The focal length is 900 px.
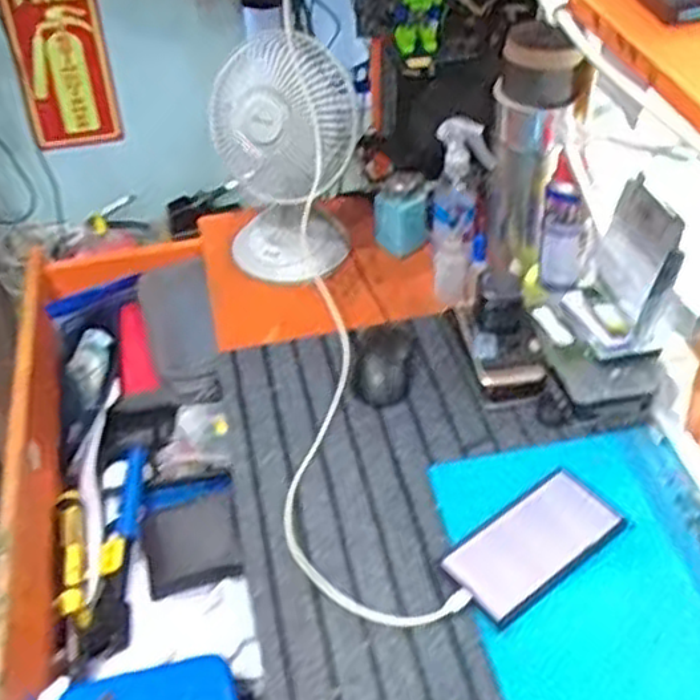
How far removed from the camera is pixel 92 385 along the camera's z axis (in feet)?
4.119

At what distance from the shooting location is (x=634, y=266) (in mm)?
898

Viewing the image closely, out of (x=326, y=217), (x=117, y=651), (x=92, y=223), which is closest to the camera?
(x=117, y=651)

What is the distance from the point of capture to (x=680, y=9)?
0.479 meters

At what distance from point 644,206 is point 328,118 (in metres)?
0.377

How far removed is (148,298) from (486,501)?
60.8 centimetres

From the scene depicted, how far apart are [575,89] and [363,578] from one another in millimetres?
554

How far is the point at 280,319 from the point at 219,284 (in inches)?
4.80

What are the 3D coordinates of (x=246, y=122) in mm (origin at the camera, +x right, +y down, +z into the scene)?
(-125, -272, 1060)

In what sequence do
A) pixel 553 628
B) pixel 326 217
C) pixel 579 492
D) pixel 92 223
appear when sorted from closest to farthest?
pixel 553 628, pixel 579 492, pixel 326 217, pixel 92 223

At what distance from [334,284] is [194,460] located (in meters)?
0.275

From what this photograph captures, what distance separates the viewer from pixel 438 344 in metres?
1.053

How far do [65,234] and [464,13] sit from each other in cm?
107.5

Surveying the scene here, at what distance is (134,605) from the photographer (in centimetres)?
100.2

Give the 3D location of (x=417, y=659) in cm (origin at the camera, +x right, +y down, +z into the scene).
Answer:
(5.6, 25.7, 78.7)

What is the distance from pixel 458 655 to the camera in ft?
2.577

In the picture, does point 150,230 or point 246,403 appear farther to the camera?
point 150,230

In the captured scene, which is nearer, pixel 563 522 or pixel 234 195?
pixel 563 522

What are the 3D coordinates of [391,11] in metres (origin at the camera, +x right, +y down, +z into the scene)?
(0.051, -0.417, 1.078)

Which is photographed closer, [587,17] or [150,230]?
[587,17]

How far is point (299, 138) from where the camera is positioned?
3.483 ft

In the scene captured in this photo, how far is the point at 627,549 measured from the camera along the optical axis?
85.0cm

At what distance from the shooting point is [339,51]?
1156mm
